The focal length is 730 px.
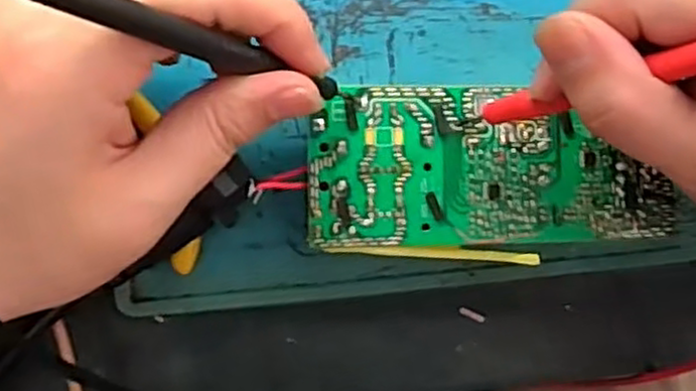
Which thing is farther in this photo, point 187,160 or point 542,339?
point 542,339

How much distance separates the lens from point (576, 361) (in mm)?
283

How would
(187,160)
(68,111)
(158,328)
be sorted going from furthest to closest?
1. (158,328)
2. (187,160)
3. (68,111)

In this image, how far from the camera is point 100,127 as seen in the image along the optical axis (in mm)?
182

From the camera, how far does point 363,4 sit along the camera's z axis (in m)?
0.275

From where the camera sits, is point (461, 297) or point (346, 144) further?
point (461, 297)

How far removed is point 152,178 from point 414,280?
11.9 cm

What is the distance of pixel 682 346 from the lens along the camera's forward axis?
0.930 ft

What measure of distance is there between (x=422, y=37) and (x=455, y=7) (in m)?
0.018

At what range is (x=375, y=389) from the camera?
28.8 centimetres

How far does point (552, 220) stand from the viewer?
0.257 m

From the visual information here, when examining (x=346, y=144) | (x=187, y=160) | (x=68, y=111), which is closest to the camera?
(x=68, y=111)

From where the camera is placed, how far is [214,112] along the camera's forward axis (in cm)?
20.0

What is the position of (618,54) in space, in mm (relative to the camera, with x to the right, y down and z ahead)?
(68, -35, 174)

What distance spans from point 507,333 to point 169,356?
0.414 ft

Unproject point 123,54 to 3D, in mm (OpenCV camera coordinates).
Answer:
(-52, -33, 177)

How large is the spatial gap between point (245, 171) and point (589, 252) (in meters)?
0.137

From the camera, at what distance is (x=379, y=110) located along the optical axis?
0.254m

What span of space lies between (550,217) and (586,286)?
43 millimetres

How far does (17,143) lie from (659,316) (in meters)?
0.234

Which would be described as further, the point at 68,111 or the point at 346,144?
the point at 346,144

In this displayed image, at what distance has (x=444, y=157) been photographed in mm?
256

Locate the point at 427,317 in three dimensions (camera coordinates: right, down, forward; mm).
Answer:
(31, 47, 284)
